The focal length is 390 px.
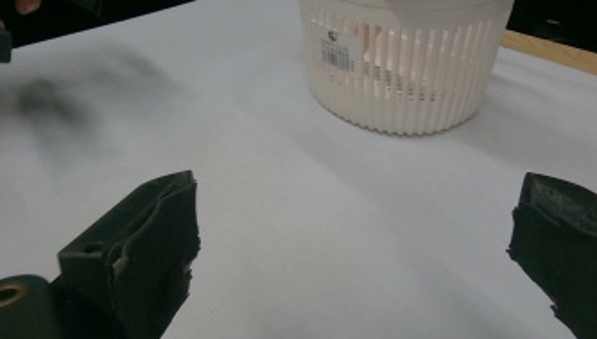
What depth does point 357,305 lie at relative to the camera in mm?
187

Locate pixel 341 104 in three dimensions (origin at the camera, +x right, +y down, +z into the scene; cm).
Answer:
(3.3, -4.9, 29.7)

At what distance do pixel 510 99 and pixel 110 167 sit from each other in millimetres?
318

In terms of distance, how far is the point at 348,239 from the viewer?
0.219 meters

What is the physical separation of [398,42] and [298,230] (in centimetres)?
13.1

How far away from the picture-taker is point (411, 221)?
0.738ft

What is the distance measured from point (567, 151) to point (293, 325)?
0.728 feet

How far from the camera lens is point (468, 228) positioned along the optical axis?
0.218 meters

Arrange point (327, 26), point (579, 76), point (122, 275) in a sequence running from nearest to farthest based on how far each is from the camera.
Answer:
1. point (122, 275)
2. point (327, 26)
3. point (579, 76)

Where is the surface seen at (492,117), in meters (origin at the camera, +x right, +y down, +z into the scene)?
(0.152, -0.041, 0.298)

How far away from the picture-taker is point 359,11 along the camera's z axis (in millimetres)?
234

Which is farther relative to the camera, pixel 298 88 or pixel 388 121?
pixel 298 88

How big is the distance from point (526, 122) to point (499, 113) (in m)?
0.021

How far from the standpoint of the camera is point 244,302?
194mm

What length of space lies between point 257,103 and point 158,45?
0.614 feet

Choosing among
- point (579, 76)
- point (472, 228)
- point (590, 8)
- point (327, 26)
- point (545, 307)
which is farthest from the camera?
point (590, 8)

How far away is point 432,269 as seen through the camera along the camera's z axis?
0.199m

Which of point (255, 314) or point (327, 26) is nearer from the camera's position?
point (255, 314)

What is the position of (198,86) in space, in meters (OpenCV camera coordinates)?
(-0.094, -0.078, 0.371)

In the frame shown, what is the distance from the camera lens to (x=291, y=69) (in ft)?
1.266

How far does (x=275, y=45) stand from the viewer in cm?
43.1

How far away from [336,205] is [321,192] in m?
0.014
